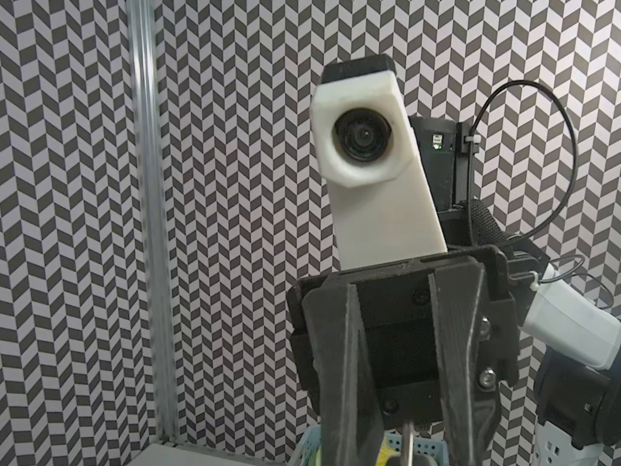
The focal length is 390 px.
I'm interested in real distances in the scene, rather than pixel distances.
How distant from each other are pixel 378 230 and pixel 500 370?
83 mm

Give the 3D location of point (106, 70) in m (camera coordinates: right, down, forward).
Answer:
(-0.319, -0.248, 0.735)

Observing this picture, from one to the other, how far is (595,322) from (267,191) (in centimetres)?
57.6

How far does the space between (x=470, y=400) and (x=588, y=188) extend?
61.2 centimetres

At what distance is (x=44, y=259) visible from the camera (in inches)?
26.69

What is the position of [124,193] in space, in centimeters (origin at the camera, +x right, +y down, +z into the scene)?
(-31.7, -6.3, 78.6)

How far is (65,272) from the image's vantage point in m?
0.707

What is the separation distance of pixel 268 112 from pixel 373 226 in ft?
1.979

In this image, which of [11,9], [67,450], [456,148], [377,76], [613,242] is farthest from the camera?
[67,450]

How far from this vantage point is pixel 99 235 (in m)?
0.754

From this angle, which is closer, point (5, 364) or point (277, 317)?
point (5, 364)

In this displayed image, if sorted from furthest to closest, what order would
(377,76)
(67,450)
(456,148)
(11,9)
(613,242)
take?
(67,450) → (11,9) → (613,242) → (456,148) → (377,76)

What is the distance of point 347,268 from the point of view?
0.626 ft

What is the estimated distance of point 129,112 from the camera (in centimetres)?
77.8

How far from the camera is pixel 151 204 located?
0.822 m

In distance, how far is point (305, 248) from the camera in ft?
2.493

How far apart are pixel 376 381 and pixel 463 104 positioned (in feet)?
1.822

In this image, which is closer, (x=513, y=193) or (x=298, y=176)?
(x=513, y=193)

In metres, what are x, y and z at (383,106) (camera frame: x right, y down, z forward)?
(0.028, -0.043, 0.143)

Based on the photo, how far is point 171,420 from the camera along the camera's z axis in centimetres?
91.0

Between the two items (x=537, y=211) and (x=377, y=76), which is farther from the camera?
(x=537, y=211)

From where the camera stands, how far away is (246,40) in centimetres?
72.9

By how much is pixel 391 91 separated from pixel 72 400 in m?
0.794
